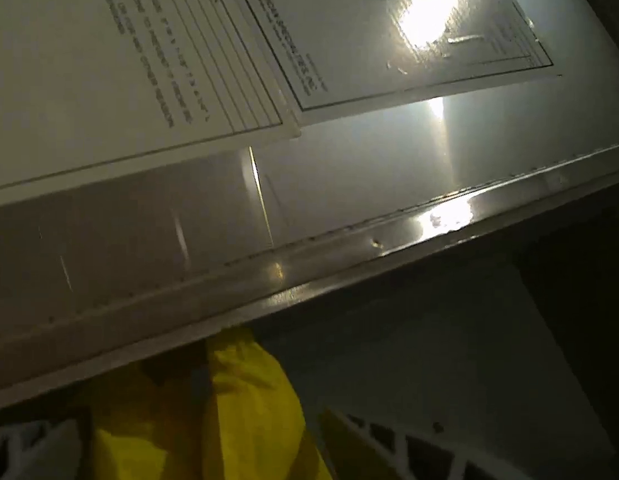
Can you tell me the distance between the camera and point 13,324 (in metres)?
0.111

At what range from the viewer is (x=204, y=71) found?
160 mm

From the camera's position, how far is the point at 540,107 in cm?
22.3

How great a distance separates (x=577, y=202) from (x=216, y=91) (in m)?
0.120

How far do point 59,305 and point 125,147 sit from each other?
0.154 ft

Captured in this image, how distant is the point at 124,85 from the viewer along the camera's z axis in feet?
0.482

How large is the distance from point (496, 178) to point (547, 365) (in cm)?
13.4

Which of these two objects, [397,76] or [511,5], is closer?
[397,76]

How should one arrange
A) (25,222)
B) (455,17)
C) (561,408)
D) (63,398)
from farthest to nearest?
(561,408), (455,17), (25,222), (63,398)

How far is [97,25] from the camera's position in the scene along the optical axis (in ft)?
0.493

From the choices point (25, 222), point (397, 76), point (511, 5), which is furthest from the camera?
point (511, 5)

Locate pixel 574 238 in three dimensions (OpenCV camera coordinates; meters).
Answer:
(0.145, -0.001, 0.308)

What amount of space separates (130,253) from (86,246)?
0.011m

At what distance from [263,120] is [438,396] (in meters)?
0.155

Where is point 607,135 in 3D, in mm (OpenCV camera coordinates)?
(128, -44, 238)

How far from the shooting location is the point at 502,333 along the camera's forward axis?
0.280m

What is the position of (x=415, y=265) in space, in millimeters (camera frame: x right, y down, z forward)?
(28, 6, 144)

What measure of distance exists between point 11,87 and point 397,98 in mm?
123

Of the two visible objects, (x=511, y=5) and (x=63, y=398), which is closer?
(x=63, y=398)

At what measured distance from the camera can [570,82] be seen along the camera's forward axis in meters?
0.240

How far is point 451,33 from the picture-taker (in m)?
0.217

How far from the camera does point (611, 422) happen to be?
0.284 metres

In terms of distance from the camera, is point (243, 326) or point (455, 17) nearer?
point (243, 326)
